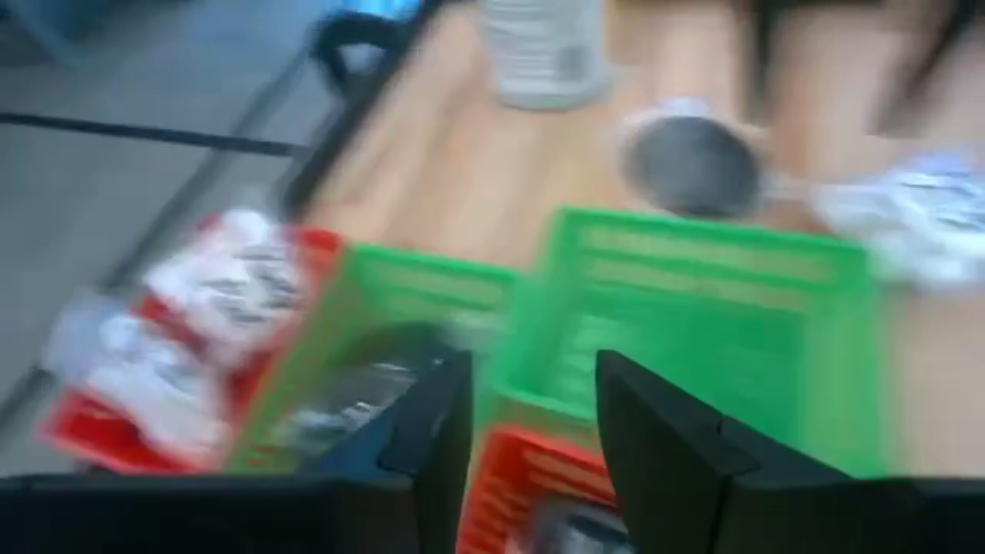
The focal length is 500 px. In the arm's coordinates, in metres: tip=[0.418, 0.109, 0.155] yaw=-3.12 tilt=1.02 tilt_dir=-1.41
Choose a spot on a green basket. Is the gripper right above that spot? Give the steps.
Green basket: at (736, 307)
Where the gripper would land: (589, 508)
Error right in the image ≈ 0.092 m
Error up in the image ≈ 0.106 m
Image right, in the arm's axes = (cos(yaw), sin(yaw)) = (cos(-3.12), sin(-3.12)) = (-1.000, -0.022)
Image up, in the arm's axes = (-sin(yaw), cos(yaw)) = (0.022, -1.000)
Move = error right * image right + error up * image up = 0.092 * (-1.000, -0.022) + 0.106 * (0.022, -1.000) = (-0.090, -0.108) m
Target = tip + move = (0.418, 0.109) + (-0.090, -0.108) = (0.328, 0.001) m
Distance to move = sqrt((-0.090)^2 + (-0.108)^2) = 0.141 m
Lined up (within 0.02 m)? 0.141 >= 0.02, so no
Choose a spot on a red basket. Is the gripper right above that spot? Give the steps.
Red basket: at (90, 430)
Where the gripper would land: (589, 508)
Error right in the image ≈ -0.261 m
Error up in the image ≈ 0.048 m
Image right, in the arm's axes = (cos(yaw), sin(yaw)) = (cos(-3.12), sin(-3.12)) = (-1.000, -0.022)
Image up, in the arm's axes = (-sin(yaw), cos(yaw)) = (0.022, -1.000)
Move = error right * image right + error up * image up = -0.261 * (-1.000, -0.022) + 0.048 * (0.022, -1.000) = (0.262, -0.042) m
Target = tip + move = (0.418, 0.109) + (0.262, -0.042) = (0.680, 0.067) m
Distance to move = sqrt(0.262^2 + (-0.042)^2) = 0.265 m
Lined up (within 0.02 m)? 0.265 >= 0.02, so no
